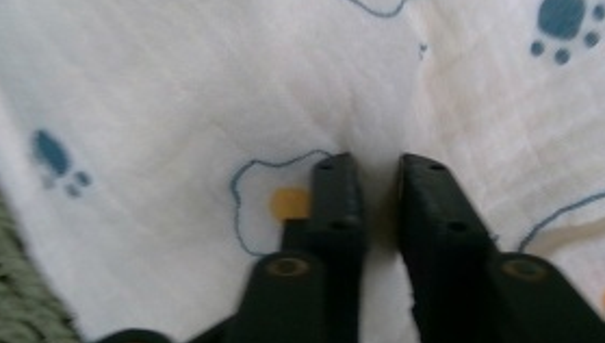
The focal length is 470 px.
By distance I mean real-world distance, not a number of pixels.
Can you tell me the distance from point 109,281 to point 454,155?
0.089 meters

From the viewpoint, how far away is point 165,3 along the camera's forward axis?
0.314 feet

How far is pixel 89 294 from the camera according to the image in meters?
0.123

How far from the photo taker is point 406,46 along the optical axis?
9.4cm

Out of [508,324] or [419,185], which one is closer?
[508,324]

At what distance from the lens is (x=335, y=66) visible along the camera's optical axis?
9.6cm

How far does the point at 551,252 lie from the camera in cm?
10.7

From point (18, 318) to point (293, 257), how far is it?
0.111 meters

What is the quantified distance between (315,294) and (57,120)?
7.1 centimetres

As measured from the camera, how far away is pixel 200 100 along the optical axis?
0.333ft

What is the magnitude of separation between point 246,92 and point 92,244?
0.177 ft

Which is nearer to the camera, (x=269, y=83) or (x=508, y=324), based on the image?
(x=508, y=324)

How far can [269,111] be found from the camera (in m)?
0.101

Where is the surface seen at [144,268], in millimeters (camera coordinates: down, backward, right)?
(24, -119, -39)

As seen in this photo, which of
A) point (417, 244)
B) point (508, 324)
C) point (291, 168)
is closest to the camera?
point (508, 324)

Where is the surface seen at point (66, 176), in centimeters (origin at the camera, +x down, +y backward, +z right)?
(0.1, -10.9, -5.2)

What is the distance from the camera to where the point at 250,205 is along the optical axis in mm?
112

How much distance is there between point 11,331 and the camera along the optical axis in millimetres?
144

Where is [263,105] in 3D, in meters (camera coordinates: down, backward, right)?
(-0.014, -0.100, -0.008)

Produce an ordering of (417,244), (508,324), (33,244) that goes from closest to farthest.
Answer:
(508,324)
(417,244)
(33,244)

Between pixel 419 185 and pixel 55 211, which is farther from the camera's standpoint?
pixel 55 211

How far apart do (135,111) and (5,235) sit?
0.065m

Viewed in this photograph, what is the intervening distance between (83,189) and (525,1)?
10.2cm
